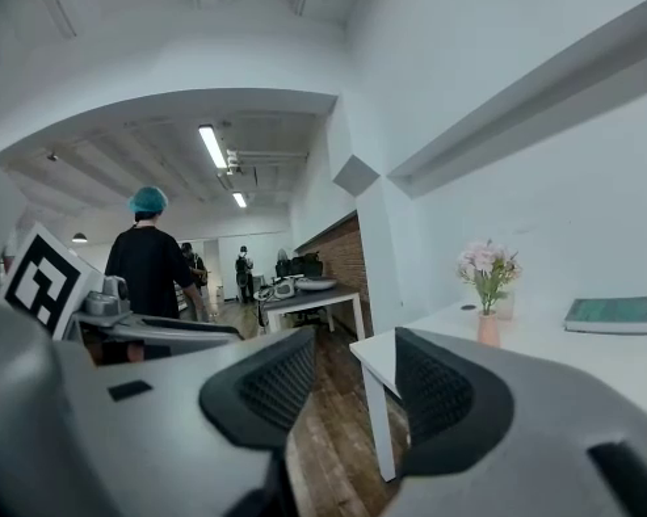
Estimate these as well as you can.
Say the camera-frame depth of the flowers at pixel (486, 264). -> Approximately 33.8 centimetres.
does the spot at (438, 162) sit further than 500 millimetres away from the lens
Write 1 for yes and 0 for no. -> 1
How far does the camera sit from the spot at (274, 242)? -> Approximately 554.6 centimetres.
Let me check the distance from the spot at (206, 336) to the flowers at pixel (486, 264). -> Approximately 47.6 centimetres.
